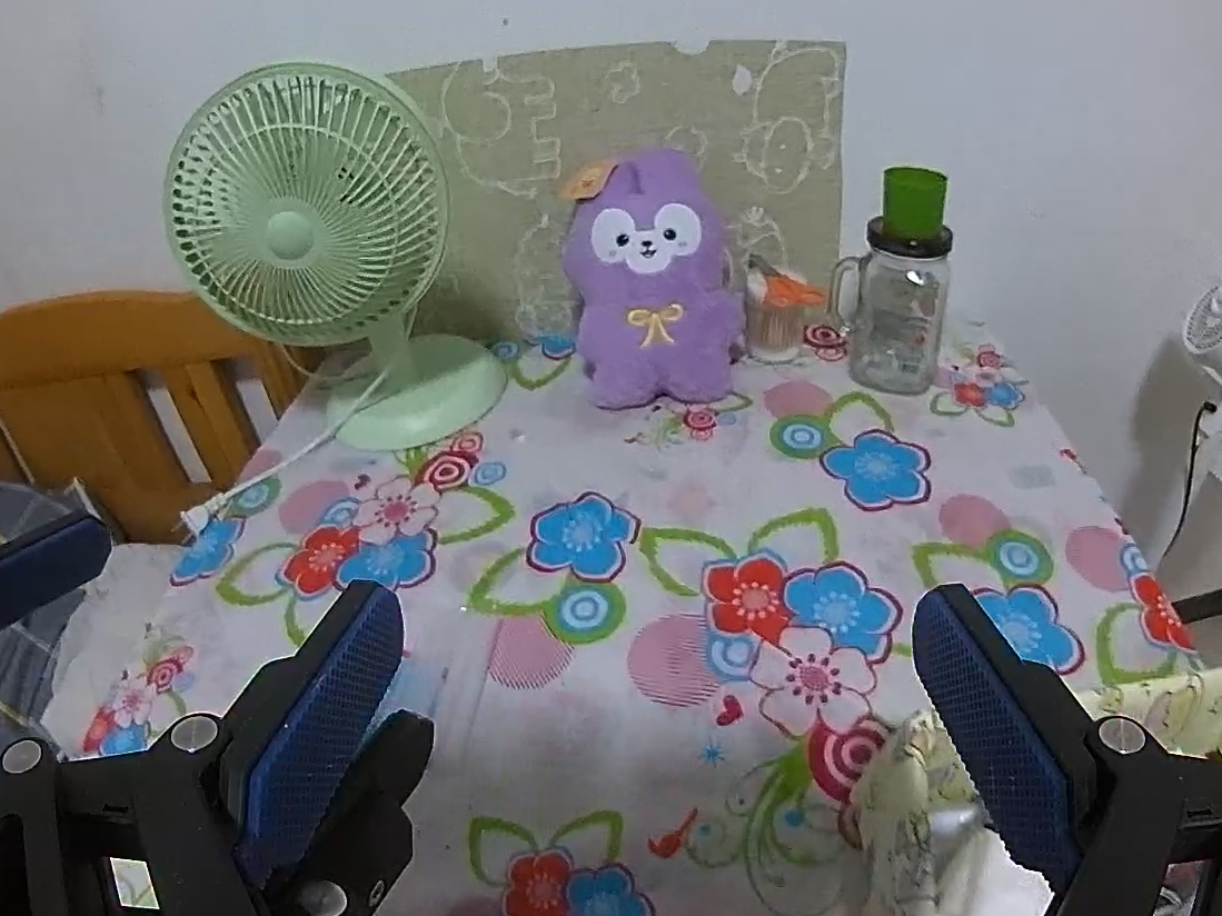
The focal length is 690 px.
Query: A card covers exactly one half of the image, left or right. Which half must it be if the green desk fan is hidden?
Result: Left
Query: After rotating the image 360 degrees, does the fluffy purple plush appear to the left of the green desk fan?
Result: No
